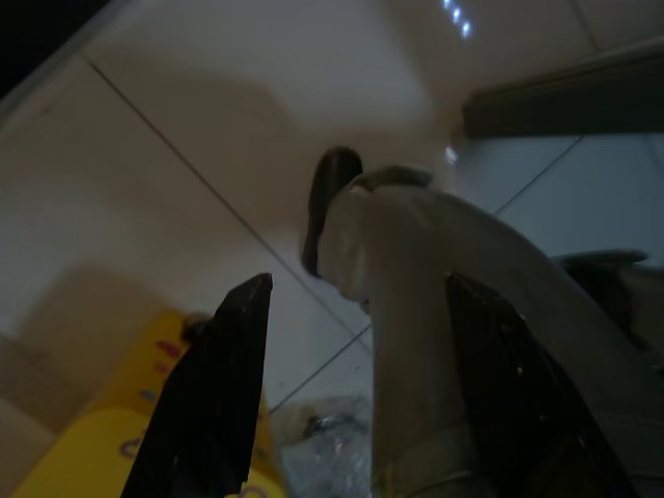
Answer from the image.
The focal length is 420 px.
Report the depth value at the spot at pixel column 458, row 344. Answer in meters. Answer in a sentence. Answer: The spot at pixel column 458, row 344 is at a depth of 0.102m.
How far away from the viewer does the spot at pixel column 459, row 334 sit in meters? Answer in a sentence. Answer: The range from the camera to the spot at pixel column 459, row 334 is 0.103m.
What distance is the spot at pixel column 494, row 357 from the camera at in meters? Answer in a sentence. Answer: Relative to the camera, the spot at pixel column 494, row 357 sits at a depth of 0.085m.
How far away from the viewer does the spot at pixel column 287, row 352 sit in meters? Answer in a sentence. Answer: The spot at pixel column 287, row 352 has a depth from the camera of 0.632m.
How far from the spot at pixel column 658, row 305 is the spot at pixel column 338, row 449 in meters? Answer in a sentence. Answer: The actual distance between the spot at pixel column 338, row 449 and the spot at pixel column 658, row 305 is close to 0.585m.
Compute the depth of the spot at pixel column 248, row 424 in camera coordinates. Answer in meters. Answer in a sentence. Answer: The spot at pixel column 248, row 424 lies at roughly 0.087m from the camera.
